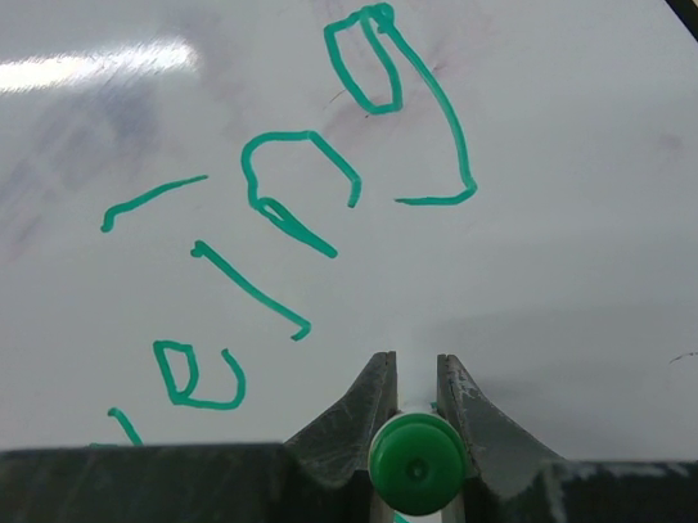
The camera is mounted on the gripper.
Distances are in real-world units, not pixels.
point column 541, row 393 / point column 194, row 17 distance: 0.14 metres.
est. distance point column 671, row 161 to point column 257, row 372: 0.13 metres.
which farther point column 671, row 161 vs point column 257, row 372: Point column 257, row 372.
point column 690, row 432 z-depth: 0.16 metres.
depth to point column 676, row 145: 0.14 metres.
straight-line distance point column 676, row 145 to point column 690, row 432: 0.09 metres.
